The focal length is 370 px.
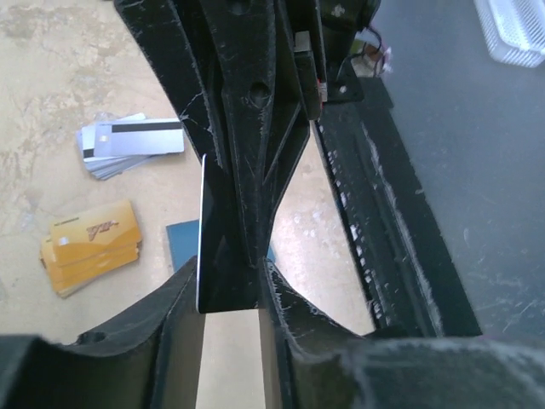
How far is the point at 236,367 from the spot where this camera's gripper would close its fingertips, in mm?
236

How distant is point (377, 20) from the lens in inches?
26.24

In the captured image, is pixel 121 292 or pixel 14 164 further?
pixel 14 164

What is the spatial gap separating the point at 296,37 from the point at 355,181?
0.336m

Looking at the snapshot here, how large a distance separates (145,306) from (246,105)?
3.27 inches

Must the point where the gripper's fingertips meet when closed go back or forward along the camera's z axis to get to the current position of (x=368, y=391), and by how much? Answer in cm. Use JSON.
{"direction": "back", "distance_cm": 11.6}

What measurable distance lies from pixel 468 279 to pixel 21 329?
0.471 m

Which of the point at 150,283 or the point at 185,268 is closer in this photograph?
the point at 185,268

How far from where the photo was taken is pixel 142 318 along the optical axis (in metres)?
0.084

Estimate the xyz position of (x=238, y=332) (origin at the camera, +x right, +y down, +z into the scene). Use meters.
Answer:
(-0.035, 0.127, 0.361)

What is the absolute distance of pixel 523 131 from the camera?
575 millimetres

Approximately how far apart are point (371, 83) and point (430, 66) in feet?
0.418

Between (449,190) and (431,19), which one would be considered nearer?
(449,190)

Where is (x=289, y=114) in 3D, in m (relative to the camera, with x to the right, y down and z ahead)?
(0.008, -0.042, 0.175)

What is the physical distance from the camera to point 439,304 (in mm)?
406

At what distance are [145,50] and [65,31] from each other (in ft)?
1.726

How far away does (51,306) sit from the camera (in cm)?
34.1

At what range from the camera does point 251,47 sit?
5.01 inches

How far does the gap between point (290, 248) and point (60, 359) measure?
15.37 inches

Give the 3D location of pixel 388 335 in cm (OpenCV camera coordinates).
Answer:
(11.8, 13.4, 37.9)

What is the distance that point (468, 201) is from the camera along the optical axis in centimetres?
48.5

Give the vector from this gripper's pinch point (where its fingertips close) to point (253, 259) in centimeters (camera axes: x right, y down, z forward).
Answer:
(0.8, -0.1, 1.8)

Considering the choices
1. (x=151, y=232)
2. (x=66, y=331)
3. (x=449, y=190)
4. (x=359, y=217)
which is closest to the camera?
(x=66, y=331)

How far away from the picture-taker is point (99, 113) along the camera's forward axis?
469 mm

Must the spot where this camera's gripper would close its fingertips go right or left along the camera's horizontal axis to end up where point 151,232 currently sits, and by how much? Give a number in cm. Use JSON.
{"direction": "left", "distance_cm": 11.8}

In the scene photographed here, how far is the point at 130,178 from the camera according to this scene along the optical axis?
1.404ft

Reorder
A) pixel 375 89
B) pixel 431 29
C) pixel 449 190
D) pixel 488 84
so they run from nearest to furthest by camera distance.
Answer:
pixel 449 190
pixel 375 89
pixel 488 84
pixel 431 29
